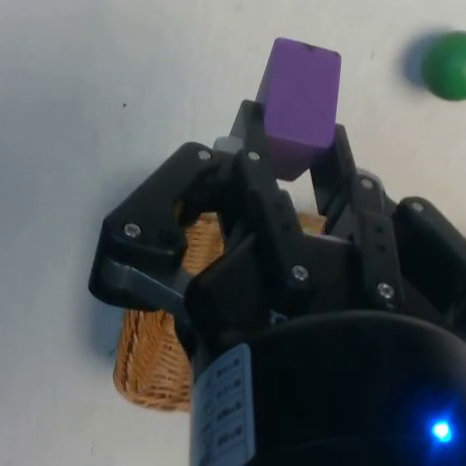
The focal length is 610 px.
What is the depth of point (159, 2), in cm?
38.4
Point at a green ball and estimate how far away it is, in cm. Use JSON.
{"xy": [458, 62], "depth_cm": 38.1}
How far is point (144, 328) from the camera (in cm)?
45.7
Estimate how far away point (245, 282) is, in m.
0.14
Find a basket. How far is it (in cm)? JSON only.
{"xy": [151, 364], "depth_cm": 50.0}
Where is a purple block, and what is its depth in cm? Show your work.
Pixel: (300, 87)
Endpoints: (289, 180), (302, 43)
Span in pixels = √((302 − 289)² + (180 − 43)²) = 138 px
Physical span ≈ 4.9 cm
Distance = focal length × physical span / span in pixels = 610 × 4.9 / 138 = 21.7 cm
